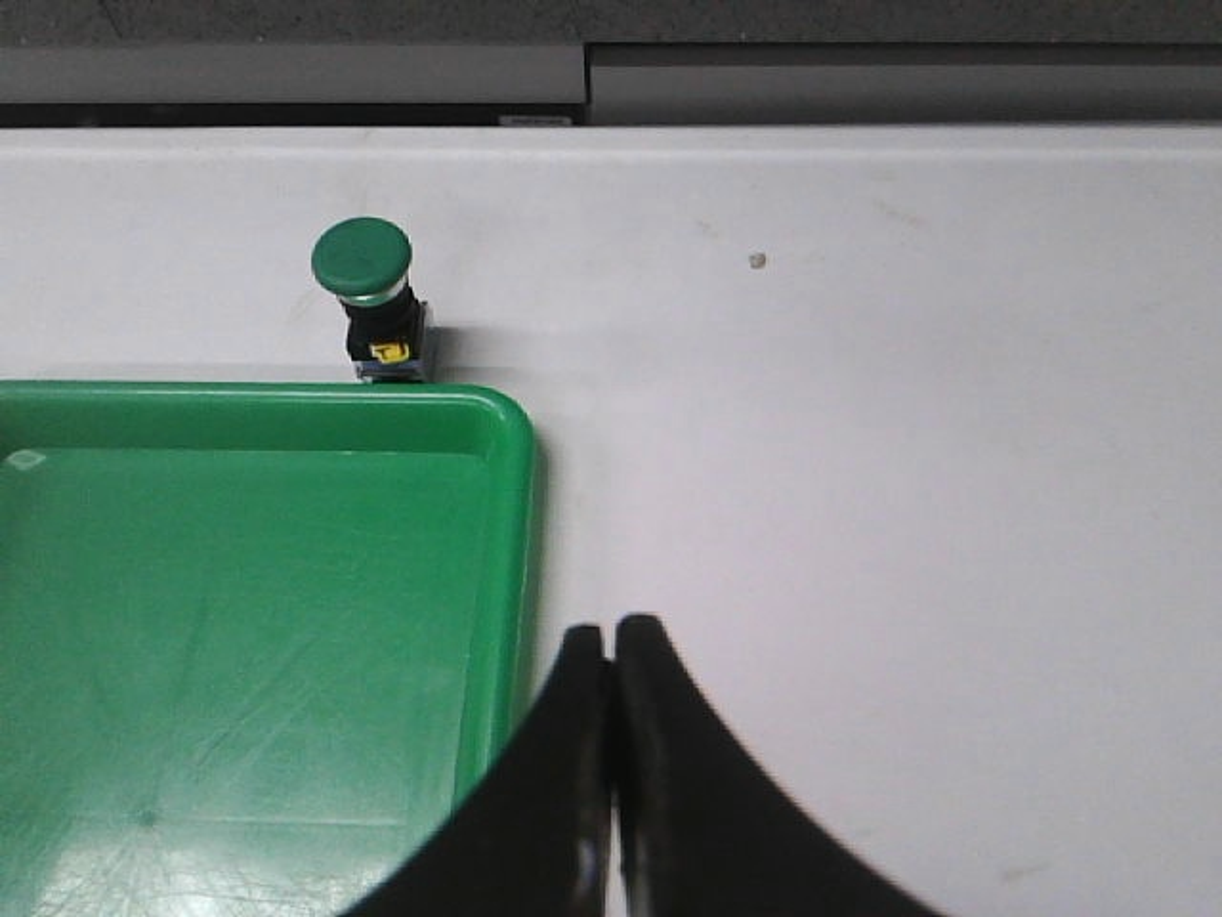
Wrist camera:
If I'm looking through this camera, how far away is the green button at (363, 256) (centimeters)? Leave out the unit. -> 36
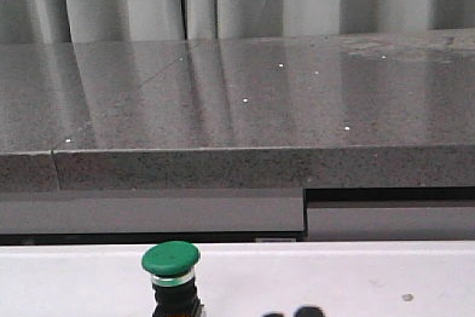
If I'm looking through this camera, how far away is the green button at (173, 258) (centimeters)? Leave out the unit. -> 39
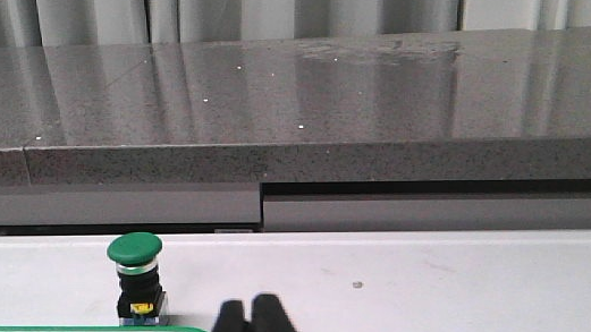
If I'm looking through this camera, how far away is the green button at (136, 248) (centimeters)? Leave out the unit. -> 39
